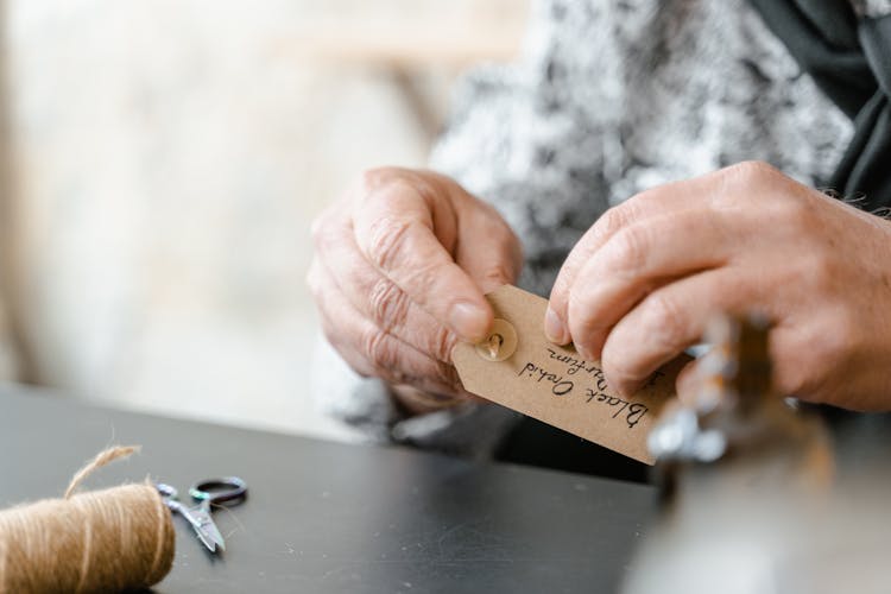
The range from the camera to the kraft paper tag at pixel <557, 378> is 69 cm.
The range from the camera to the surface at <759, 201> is 63 cm.
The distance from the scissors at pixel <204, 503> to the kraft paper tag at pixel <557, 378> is 16 cm.
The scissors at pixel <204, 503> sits 71 cm from the camera.
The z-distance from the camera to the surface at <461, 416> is 92 cm.
